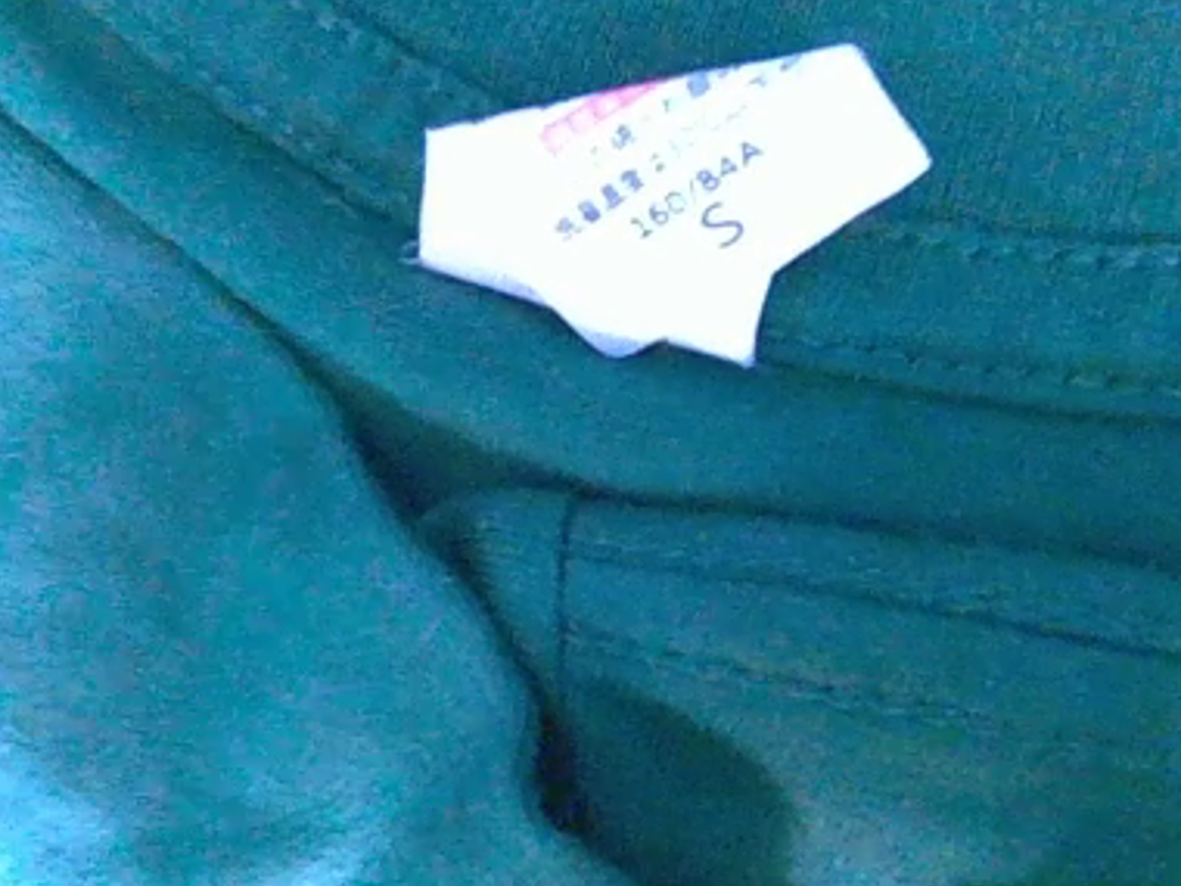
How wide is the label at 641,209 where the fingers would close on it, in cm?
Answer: 1.9 centimeters
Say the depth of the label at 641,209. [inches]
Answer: 3.5 inches
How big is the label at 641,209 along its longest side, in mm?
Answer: 36 millimeters
